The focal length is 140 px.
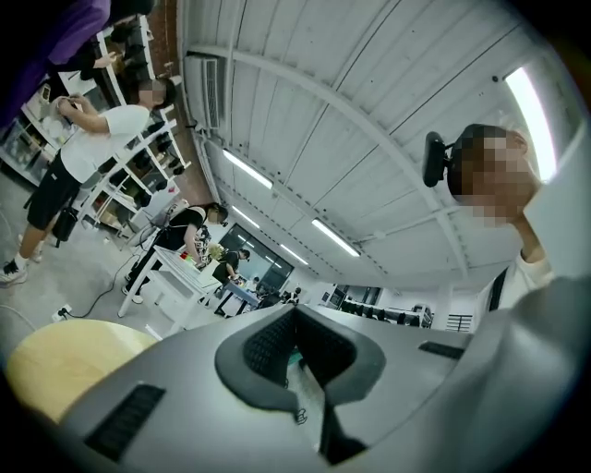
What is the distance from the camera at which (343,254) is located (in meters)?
3.71

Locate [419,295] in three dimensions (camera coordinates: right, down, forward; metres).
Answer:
(5.360, 2.519, 4.498)

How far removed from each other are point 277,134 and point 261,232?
12.597 ft

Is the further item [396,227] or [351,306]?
[351,306]

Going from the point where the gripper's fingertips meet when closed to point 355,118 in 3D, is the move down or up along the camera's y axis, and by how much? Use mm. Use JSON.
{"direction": "up", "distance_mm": 1183}

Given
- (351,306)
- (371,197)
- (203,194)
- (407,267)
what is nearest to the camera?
(371,197)

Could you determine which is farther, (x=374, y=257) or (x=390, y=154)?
(x=374, y=257)

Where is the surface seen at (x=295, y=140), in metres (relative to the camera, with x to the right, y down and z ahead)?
(0.016, -1.424, 1.845)

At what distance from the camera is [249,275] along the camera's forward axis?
5189 millimetres

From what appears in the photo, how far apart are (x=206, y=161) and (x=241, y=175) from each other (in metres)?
0.99

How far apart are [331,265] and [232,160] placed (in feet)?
14.34

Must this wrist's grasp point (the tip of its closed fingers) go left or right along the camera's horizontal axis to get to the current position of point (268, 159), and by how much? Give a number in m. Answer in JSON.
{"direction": "left", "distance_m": 0.503}

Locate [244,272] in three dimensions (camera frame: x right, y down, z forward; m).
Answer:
(-1.930, 1.395, 5.162)

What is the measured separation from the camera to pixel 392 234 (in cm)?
215.6

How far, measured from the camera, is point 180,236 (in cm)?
123.3

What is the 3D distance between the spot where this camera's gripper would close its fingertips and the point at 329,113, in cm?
193.6

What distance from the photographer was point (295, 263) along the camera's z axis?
5655mm

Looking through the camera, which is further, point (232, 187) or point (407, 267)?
point (232, 187)

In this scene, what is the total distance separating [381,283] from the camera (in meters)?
3.68

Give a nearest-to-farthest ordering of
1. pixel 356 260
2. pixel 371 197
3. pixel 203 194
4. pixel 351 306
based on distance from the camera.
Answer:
pixel 371 197 → pixel 351 306 → pixel 356 260 → pixel 203 194

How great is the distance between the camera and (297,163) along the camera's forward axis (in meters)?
2.18

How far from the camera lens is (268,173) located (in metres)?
2.79

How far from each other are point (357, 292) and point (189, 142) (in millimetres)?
7943

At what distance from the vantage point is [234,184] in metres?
4.10

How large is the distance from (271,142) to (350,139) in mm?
1311

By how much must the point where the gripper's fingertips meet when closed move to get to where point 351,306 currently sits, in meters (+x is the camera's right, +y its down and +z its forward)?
(1.323, 1.576, 2.802)

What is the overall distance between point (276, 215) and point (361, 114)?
3.42m
